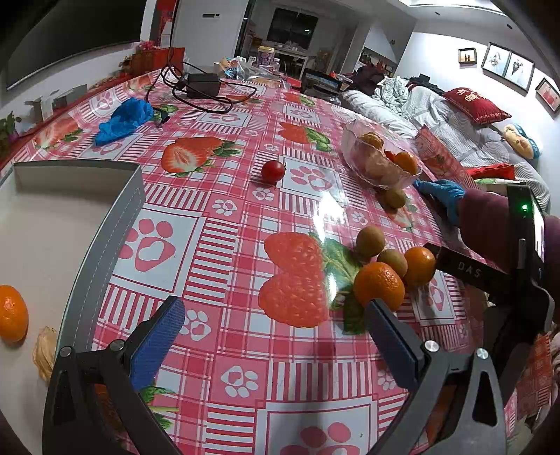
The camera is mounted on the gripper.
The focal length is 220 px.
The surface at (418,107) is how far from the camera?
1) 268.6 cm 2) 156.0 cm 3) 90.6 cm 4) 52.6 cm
2

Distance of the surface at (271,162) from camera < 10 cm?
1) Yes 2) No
2

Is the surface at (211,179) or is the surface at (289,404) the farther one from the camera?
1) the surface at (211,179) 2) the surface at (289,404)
1

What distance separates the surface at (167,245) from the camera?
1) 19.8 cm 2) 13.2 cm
2

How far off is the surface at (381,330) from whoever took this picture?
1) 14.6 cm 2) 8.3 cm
2

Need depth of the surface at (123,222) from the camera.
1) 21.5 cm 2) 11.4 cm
2

